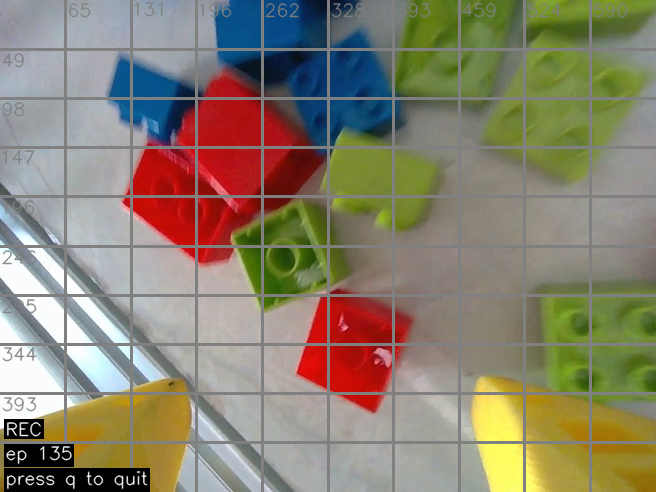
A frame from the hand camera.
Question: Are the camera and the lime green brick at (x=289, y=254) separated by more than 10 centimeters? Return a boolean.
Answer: true

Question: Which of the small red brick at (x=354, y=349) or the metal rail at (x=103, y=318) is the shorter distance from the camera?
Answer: In the depth comparison of the small red brick at (x=354, y=349) and the metal rail at (x=103, y=318), the closer one is the small red brick.

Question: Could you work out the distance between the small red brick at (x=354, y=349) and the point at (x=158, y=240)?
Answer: The distance of the small red brick at (x=354, y=349) from the point at (x=158, y=240) is about 11.0 centimeters.

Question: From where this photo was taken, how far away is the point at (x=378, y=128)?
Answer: In this image, the depth of the point at (x=378, y=128) is roughly 13.8 centimeters.

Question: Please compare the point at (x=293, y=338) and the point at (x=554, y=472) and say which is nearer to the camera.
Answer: In the comparison between the point at (x=293, y=338) and the point at (x=554, y=472), the closer to the camera is the point at (x=554, y=472).

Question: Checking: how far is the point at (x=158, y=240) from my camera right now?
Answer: Looking through the camera, the point at (x=158, y=240) is about 19.2 centimeters away.

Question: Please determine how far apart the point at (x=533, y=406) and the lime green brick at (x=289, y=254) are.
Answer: As the crow flies, the point at (x=533, y=406) to the lime green brick at (x=289, y=254) is 9.7 centimeters.

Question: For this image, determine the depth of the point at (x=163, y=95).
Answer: In camera coordinates, the point at (x=163, y=95) has a depth of 14.7 centimeters.

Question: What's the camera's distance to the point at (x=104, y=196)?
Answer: In this image, the depth of the point at (x=104, y=196) is roughly 20.2 centimeters.

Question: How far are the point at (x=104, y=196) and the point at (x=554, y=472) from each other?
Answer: The estimated distance from the point at (x=554, y=472) to the point at (x=104, y=196) is 21.2 centimeters.

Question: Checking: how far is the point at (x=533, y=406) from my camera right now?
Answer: From where the picture was taken, the point at (x=533, y=406) is about 7.4 centimeters away.

